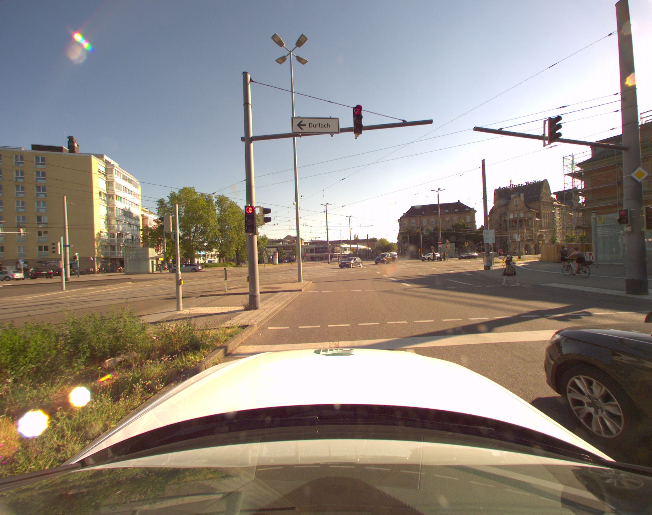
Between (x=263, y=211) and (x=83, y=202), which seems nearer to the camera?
(x=263, y=211)

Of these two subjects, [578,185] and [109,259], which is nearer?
[578,185]

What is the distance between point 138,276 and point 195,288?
24.9 meters

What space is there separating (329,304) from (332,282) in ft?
24.1

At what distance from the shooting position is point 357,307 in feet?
25.0

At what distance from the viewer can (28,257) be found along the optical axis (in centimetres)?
4415

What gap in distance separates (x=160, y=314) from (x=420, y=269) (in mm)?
23217

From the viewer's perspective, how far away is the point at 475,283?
1354cm

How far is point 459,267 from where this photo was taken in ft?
88.3

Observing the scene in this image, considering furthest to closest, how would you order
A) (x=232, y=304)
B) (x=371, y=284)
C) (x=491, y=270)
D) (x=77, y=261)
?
(x=77, y=261)
(x=491, y=270)
(x=371, y=284)
(x=232, y=304)

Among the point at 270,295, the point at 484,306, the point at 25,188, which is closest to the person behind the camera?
the point at 484,306

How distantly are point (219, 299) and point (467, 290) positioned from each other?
1066 cm

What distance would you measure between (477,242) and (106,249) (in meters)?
97.1

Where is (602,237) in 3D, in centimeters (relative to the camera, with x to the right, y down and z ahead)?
(2276, -158, 2045)

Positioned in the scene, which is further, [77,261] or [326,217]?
[326,217]

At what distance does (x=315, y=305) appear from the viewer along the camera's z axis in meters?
8.00

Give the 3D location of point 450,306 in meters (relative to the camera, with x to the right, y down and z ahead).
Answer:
(3.69, 1.53, 7.51)

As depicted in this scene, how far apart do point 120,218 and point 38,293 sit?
48781mm

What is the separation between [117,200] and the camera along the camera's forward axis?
5286 centimetres

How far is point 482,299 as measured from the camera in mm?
8608

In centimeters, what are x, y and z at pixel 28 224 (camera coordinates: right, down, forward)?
(-5464, -558, 4419)

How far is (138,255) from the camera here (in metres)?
39.5

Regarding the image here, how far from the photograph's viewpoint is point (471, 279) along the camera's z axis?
15.9 meters
